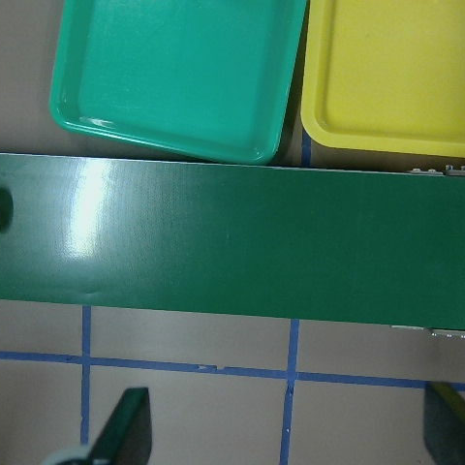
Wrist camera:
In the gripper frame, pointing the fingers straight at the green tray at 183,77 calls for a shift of 8.8 cm to the left and 19.1 cm up.
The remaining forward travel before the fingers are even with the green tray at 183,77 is 36.1 cm.
